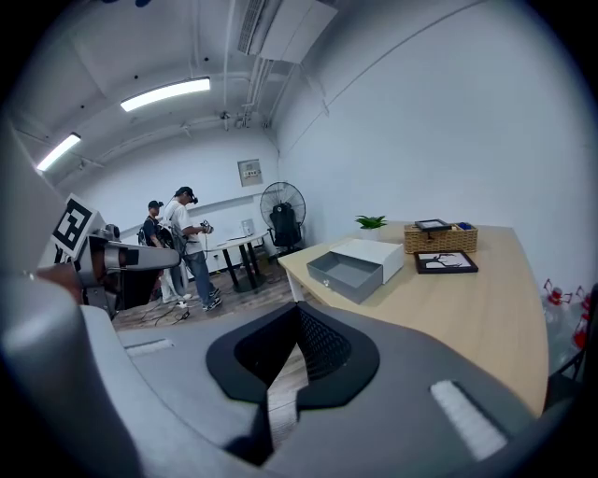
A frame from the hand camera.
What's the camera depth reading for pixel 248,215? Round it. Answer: Around 2.8 m
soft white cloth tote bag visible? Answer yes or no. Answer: No
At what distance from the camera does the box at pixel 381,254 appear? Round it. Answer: Around 0.4 m
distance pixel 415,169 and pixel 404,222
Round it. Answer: Around 0.4 m
